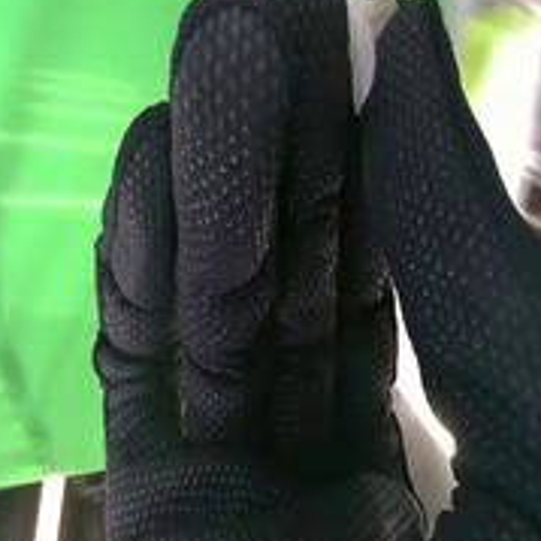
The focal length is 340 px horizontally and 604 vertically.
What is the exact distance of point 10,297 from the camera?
867 mm

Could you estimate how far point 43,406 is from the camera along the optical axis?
96.0cm

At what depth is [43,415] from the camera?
96.5 centimetres

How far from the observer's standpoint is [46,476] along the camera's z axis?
3.304ft

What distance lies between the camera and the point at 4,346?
2.897 feet

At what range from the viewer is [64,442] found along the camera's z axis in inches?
39.79

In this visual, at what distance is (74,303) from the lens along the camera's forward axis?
943 mm

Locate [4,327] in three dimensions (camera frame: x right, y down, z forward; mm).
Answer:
(-711, 87, 875)

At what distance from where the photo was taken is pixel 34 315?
90.1 centimetres

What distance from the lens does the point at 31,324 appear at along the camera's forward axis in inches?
35.50
